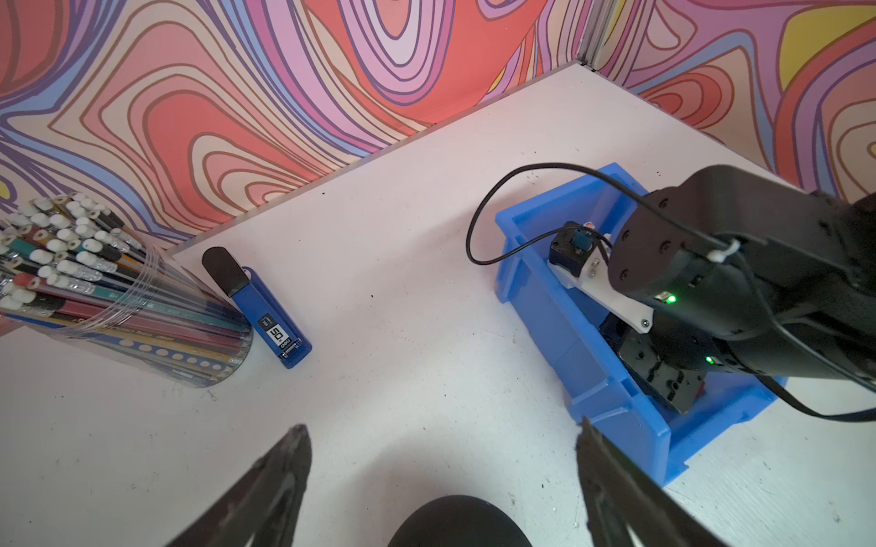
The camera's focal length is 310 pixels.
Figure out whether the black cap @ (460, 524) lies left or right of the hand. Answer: Right, that's it.
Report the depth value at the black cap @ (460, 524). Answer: It's 193mm away.
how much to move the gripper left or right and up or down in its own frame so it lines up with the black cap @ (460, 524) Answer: You'd move 13mm right and 134mm down.
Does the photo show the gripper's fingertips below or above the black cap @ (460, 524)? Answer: The gripper's fingertips appear above the black cap @ (460, 524) in the photo.
